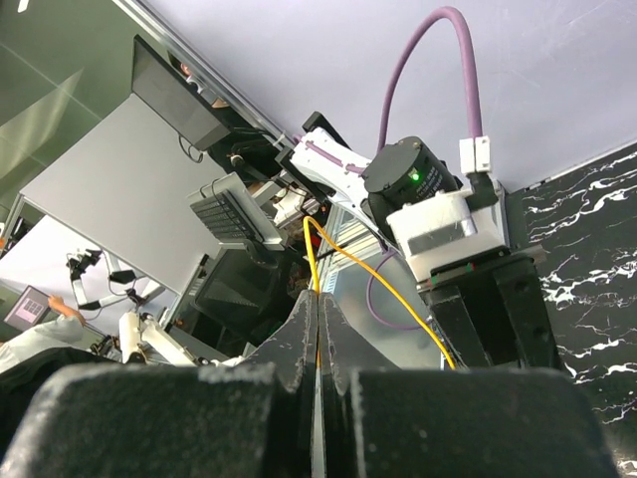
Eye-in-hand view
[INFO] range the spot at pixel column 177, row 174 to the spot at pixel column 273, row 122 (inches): 63
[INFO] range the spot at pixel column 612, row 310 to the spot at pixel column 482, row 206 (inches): 17
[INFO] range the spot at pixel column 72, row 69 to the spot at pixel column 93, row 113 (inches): 13
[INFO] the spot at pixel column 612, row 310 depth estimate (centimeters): 51
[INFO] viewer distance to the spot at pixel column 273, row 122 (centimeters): 86
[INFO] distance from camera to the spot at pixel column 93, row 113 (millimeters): 2848
